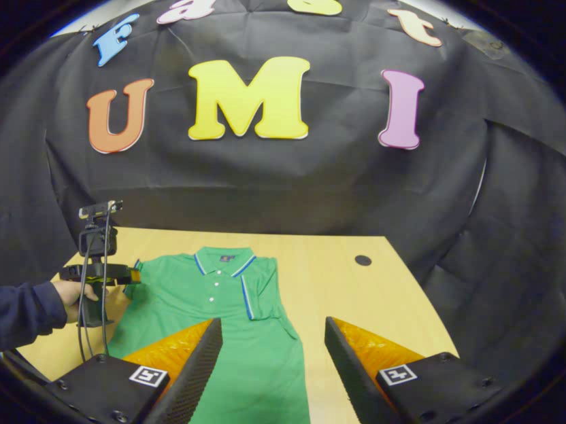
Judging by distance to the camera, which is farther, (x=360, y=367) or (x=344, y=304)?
(x=344, y=304)

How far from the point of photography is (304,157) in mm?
622

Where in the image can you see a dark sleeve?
(15, 314)

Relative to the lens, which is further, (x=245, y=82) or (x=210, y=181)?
(x=210, y=181)

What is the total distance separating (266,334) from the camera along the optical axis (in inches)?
14.08

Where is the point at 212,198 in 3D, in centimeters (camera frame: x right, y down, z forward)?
(-22.5, -5.1, 67.3)

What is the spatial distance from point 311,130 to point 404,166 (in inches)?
13.02

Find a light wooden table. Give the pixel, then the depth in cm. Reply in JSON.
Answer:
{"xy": [379, 305], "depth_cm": 44.5}

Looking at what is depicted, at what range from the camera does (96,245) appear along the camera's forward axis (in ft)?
0.825

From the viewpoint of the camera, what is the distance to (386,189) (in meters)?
0.671

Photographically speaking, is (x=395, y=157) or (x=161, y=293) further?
(x=395, y=157)

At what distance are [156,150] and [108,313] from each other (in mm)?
556

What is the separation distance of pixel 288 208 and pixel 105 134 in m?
0.727

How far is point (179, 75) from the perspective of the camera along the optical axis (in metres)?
0.497

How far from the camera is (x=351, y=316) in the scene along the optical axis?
1.364ft

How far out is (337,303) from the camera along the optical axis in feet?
1.497

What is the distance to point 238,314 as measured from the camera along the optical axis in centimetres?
40.1

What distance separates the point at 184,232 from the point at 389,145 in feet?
2.521

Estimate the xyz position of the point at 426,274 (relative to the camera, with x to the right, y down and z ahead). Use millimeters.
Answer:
(696, 318, 838)

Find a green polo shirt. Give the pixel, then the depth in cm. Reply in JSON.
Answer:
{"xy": [237, 338], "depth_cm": 34.2}
